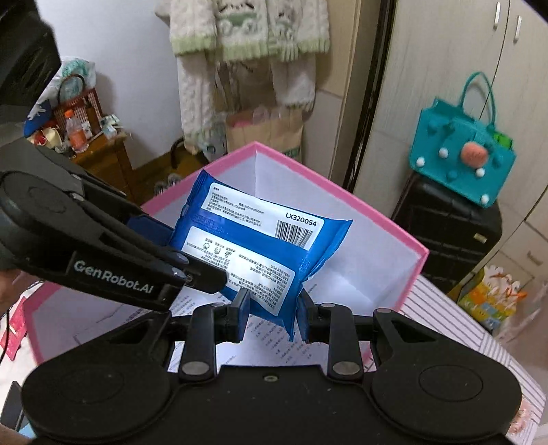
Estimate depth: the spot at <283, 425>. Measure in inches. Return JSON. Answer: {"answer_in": 1.6}
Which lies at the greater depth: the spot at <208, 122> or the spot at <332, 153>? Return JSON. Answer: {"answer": "spot at <332, 153>"}
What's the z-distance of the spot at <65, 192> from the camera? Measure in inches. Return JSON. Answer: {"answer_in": 3.6}
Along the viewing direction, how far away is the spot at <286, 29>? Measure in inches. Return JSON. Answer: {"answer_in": 25.5}
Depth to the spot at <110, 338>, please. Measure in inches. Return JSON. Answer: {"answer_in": 2.5}
